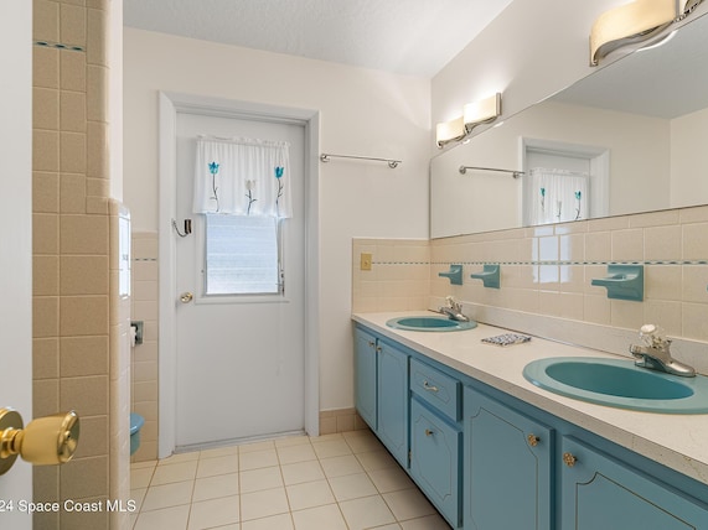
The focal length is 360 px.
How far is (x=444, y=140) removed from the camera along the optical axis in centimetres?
240

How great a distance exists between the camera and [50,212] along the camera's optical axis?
3.31ft

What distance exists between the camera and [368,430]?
8.18 ft

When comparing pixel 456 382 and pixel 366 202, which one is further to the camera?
pixel 366 202

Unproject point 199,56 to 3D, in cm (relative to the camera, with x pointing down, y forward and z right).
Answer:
(-126, 222, -93)

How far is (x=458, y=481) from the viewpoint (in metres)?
1.31

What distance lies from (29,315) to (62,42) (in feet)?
3.16

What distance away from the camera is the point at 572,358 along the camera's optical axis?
124 centimetres

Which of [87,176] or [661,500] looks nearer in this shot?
[661,500]

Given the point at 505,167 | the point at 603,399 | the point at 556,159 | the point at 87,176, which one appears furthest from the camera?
the point at 505,167

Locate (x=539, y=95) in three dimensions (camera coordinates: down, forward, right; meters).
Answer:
(-0.81, 1.71, 0.89)

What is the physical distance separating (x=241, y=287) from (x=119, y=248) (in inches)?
53.3

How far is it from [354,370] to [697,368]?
180 cm

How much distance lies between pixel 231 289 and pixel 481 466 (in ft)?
5.97

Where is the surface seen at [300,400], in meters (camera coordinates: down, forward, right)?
(0.94, 2.53, -0.37)

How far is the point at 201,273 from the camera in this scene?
7.75 feet

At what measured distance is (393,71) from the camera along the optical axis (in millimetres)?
2536

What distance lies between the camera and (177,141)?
231cm

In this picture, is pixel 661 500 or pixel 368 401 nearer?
pixel 661 500

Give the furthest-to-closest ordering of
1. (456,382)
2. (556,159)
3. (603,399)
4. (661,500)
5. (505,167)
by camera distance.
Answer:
(505,167), (556,159), (456,382), (603,399), (661,500)

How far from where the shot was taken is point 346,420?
2469mm

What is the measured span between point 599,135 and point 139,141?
2335mm

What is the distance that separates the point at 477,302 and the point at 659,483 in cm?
146
